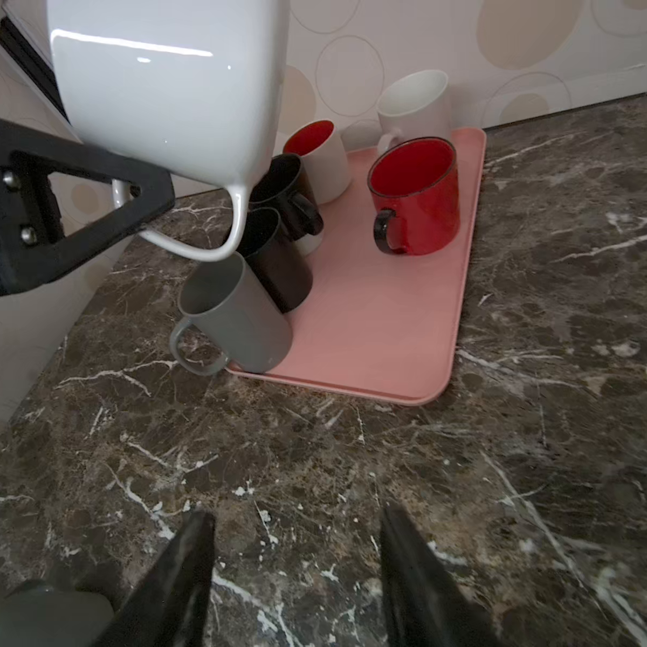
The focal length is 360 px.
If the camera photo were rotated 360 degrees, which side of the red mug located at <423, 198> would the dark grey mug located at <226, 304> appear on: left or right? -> left
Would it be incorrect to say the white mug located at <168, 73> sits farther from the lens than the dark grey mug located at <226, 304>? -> yes
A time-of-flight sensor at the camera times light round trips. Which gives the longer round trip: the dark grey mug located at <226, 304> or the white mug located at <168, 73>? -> the dark grey mug
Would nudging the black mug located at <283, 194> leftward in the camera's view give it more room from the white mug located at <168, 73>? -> no
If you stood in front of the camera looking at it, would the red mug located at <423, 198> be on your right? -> no
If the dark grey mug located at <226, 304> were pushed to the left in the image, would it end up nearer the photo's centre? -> no
